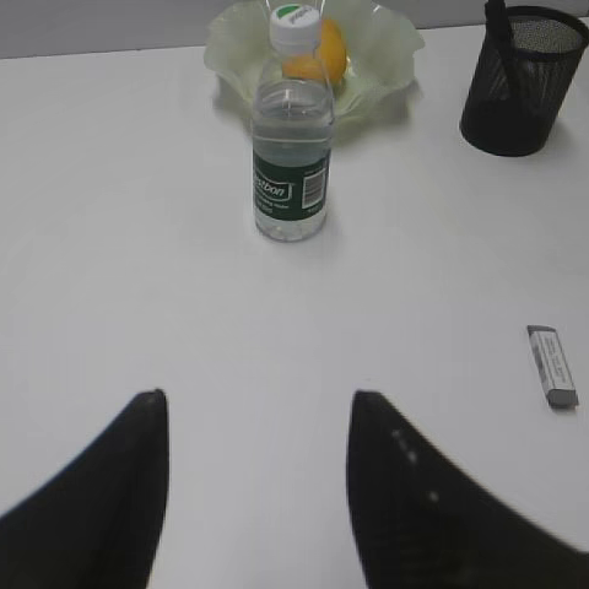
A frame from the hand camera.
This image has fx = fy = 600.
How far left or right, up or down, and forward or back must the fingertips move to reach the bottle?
29 mm to the right, 37 mm up and 314 mm forward
